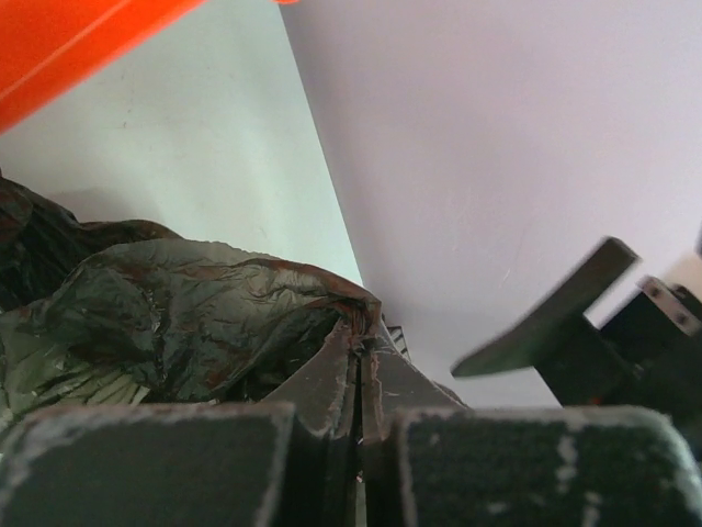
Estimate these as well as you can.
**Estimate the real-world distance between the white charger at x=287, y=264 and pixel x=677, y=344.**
no white charger visible

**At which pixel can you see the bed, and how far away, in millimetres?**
not in frame

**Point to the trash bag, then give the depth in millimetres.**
x=172, y=331, 205 mm

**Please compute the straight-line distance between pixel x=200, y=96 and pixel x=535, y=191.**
522 mm

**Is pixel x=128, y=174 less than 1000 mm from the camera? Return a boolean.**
true

